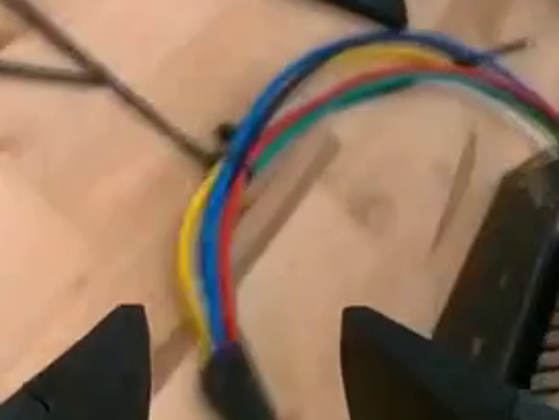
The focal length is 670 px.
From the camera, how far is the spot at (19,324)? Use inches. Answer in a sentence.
The range from the camera to the spot at (19,324) is 8.4 in.
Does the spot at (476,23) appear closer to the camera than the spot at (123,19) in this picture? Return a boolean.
false
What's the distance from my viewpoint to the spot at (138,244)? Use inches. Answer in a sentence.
From the viewpoint of this photo, the spot at (138,244) is 9.9 in away.
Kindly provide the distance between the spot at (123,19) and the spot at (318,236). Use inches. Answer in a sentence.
In the real scene, the spot at (123,19) and the spot at (318,236) are separated by 5.2 in, point to point.
